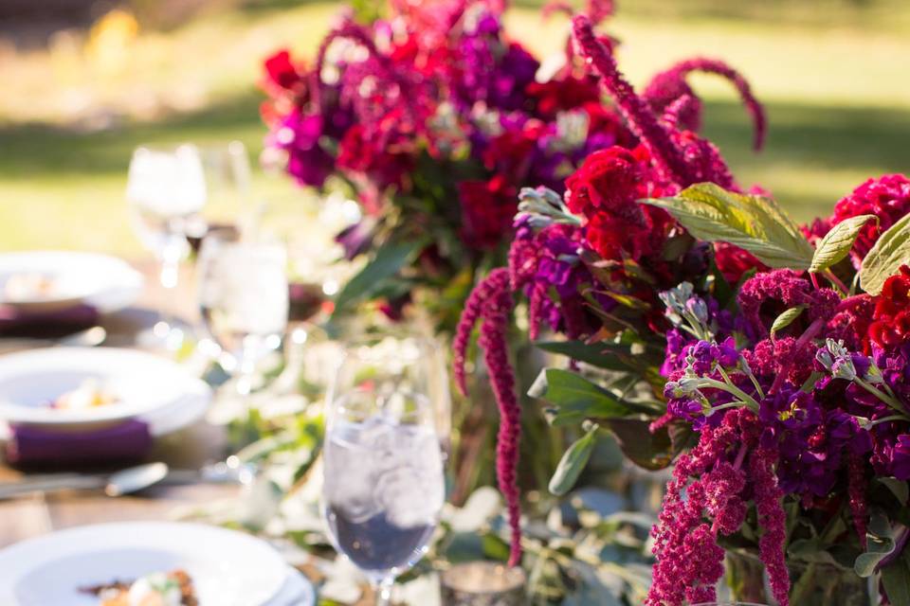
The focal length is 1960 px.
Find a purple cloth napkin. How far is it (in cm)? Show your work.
Position in the image: (80, 445)
Edges: (8, 449), (150, 441)
Span in pixels = √((150 - 8)² + (449 - 441)²) = 142 px
Real span ≈ 13.5 cm
Depth = focal length × real span / span in pixels = 1960 × 13.5 / 142 = 186.3 cm
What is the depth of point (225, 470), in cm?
184.5
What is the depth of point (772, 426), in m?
1.250
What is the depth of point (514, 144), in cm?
176.0
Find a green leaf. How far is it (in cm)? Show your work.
Position in the image: (740, 222)
Edges: (642, 200), (812, 251)
Span in pixels = √((812 - 642)² + (251 - 200)²) = 177 px
Real span ≈ 11.8 cm
Depth = focal length × real span / span in pixels = 1960 × 11.8 / 177 = 130.7 cm
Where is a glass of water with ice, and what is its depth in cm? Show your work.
Position in the image: (244, 300)
Edges: (234, 232), (249, 391)
Span in pixels = √((249 - 234)² + (391 - 232)²) = 160 px
Real span ≈ 15.1 cm
Depth = focal length × real span / span in pixels = 1960 × 15.1 / 160 = 185.0 cm
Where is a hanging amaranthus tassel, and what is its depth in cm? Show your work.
Position in the image: (502, 382)
Edges: (485, 279), (517, 563)
Span in pixels = √((517 - 485)² + (563 - 279)²) = 286 px
Real span ≈ 19.9 cm
Depth = focal length × real span / span in pixels = 1960 × 19.9 / 286 = 136.4 cm
